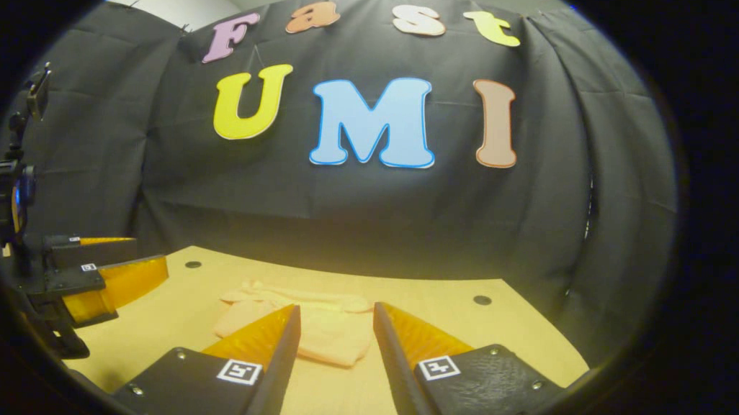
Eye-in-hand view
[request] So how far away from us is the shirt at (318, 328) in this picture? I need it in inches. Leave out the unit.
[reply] 13.8
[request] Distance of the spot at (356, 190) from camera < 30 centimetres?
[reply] no
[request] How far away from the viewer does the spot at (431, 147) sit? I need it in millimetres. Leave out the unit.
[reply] 603
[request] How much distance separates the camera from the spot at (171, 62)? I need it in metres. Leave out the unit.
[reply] 0.584
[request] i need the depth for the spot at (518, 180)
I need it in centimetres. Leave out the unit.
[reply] 59.2
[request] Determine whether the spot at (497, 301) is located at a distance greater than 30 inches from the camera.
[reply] no
